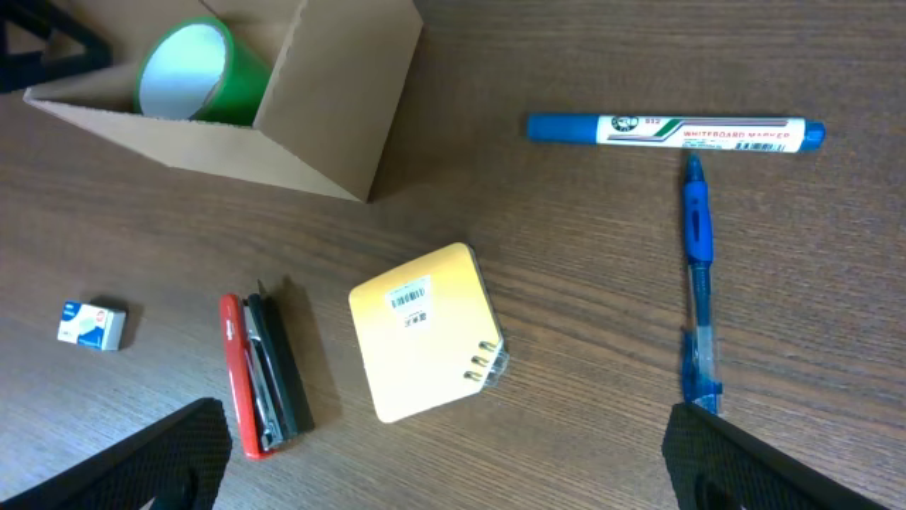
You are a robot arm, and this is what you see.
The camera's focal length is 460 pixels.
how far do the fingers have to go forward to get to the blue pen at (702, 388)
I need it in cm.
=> Roughly 9.3cm.
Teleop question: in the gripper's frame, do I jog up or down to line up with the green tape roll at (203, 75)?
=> In gripper coordinates, pointing straight at the green tape roll at (203, 75) requires the gripper to move up.
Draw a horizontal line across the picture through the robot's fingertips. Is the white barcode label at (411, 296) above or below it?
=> In the picture, the white barcode label at (411, 296) is above the robot's fingertips.
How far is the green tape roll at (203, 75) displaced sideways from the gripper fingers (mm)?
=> For the green tape roll at (203, 75): 181mm to the left.
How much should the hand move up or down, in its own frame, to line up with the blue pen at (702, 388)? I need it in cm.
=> In the gripper's frame, the vertical correction needed to align with the blue pen at (702, 388) is 7.1cm down.
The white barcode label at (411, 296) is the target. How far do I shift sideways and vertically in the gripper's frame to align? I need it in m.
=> To line the gripper up with the white barcode label at (411, 296) in its own frame, it should move 0.022m to the left and 0.058m down.
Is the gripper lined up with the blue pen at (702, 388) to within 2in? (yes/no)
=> No
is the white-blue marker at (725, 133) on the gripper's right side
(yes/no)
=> Yes
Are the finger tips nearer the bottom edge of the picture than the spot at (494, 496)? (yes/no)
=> No.
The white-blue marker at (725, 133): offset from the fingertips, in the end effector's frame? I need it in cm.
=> In the tool frame, the offset from the fingertips to the white-blue marker at (725, 133) is 13.5cm to the right, 3.2cm up and 15.7cm forward.
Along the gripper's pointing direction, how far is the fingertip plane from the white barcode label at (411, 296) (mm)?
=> It's 153mm.
